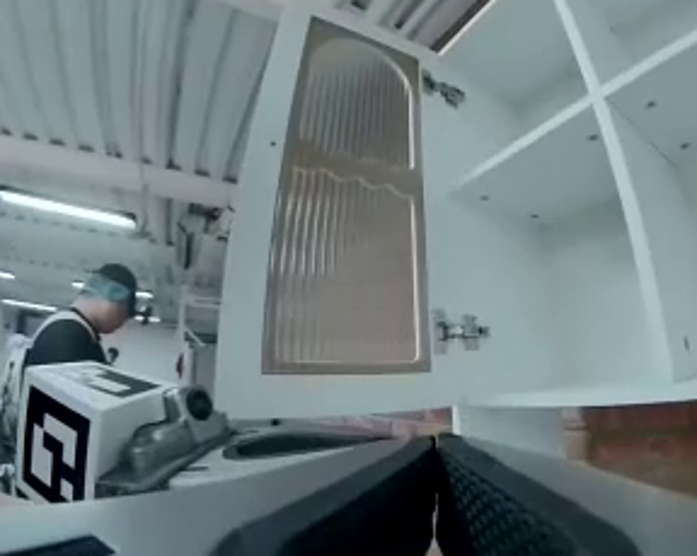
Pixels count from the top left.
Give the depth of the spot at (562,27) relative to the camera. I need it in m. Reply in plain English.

Along the camera's viewing axis, the spot at (562,27) is 0.501 metres out.

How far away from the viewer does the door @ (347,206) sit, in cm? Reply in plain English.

The door @ (347,206) sits 48.0 centimetres from the camera.

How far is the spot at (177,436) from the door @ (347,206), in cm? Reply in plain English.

In the real scene, the spot at (177,436) and the door @ (347,206) are separated by 35.4 centimetres, point to point.

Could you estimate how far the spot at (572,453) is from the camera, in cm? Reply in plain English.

In this image, the depth of the spot at (572,453) is roughly 57.7 centimetres.

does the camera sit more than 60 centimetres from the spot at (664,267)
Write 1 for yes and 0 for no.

0

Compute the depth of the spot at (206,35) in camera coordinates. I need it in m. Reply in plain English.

Measured from the camera, the spot at (206,35) is 1.649 metres away.

